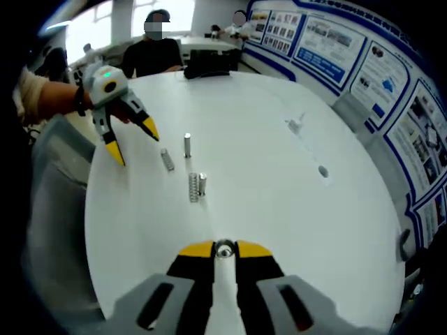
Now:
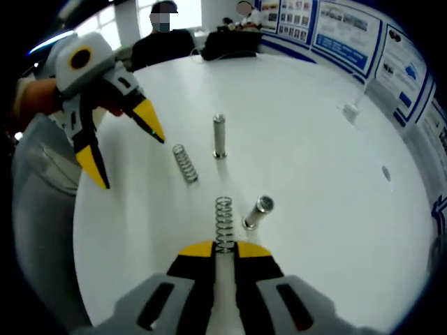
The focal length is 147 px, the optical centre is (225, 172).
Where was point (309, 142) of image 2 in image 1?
[248, 149]
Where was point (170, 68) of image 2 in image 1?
[156, 82]
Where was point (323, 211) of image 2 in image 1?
[250, 192]
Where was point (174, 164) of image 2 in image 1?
[160, 160]
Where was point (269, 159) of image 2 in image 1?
[217, 159]
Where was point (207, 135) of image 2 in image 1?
[181, 143]
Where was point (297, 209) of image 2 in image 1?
[230, 188]
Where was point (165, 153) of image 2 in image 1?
[155, 153]
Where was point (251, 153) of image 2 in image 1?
[206, 156]
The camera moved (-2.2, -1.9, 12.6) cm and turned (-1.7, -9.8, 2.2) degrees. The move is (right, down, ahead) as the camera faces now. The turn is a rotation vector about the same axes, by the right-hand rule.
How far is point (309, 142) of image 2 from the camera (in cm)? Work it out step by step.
Match in image 1: (248, 149)
Lens distortion: too large to triangulate
Depth ~ 20.0 cm
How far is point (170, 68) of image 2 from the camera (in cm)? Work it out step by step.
Match in image 1: (156, 82)
Lens distortion: too large to triangulate
Depth ~ 39.0 cm
